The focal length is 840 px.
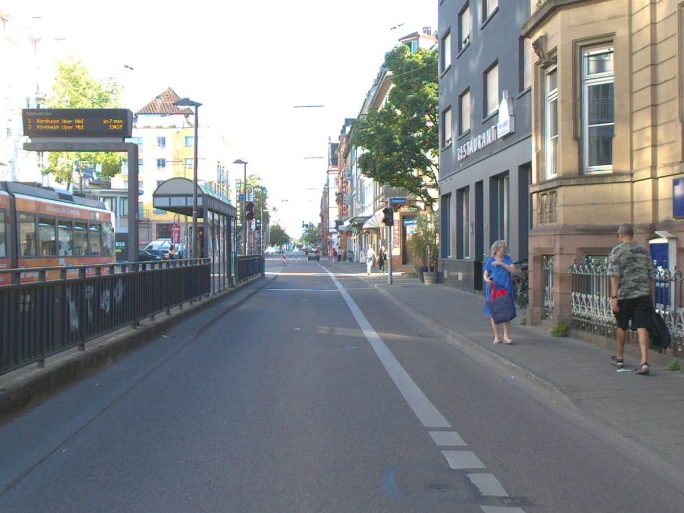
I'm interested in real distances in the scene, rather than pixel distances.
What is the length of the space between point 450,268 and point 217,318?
1813 cm

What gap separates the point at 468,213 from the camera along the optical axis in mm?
29735

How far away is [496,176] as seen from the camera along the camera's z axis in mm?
24531

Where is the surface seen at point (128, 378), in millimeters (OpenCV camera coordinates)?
(-2523, 1374, 9856)

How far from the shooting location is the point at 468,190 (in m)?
29.6

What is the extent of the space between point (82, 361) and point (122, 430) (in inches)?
84.8

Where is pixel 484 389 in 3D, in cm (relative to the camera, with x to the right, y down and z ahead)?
(162, 145, 962)

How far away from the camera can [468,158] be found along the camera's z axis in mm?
27867

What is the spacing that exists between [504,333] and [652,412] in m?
5.51

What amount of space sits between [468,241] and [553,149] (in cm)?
1355

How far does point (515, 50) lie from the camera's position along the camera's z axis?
21.7 meters

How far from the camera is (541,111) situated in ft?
53.2

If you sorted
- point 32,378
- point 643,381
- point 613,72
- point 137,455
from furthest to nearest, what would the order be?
point 613,72, point 643,381, point 32,378, point 137,455

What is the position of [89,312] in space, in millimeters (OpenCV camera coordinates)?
(-2903, 614, 9572)

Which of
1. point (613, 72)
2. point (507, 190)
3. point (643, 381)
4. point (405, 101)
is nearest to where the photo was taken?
point (643, 381)

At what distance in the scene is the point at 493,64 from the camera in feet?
81.2

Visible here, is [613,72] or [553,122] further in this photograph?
[553,122]

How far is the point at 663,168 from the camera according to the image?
515 inches

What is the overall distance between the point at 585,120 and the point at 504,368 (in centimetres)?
732

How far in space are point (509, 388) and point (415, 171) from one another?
124ft

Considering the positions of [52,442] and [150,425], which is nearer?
[52,442]

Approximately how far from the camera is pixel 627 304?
10271mm
